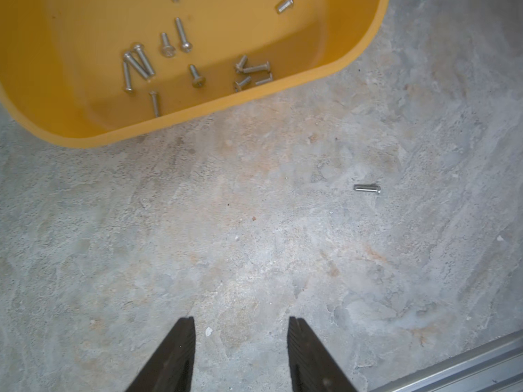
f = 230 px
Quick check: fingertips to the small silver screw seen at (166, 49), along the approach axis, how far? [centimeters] around 15.2 cm
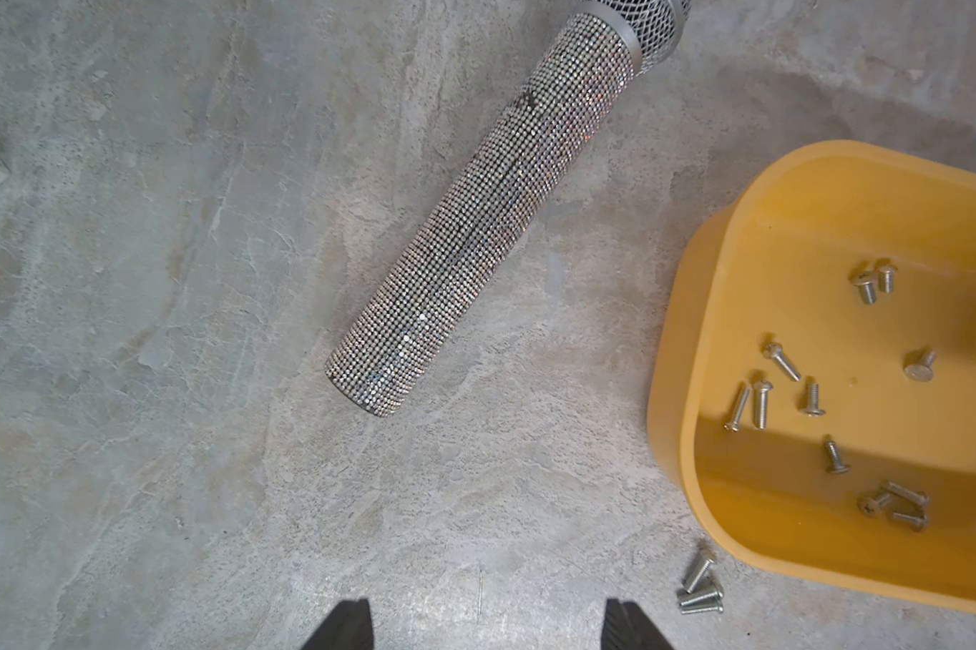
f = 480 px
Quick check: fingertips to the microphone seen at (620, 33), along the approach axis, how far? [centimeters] around 17.0 cm
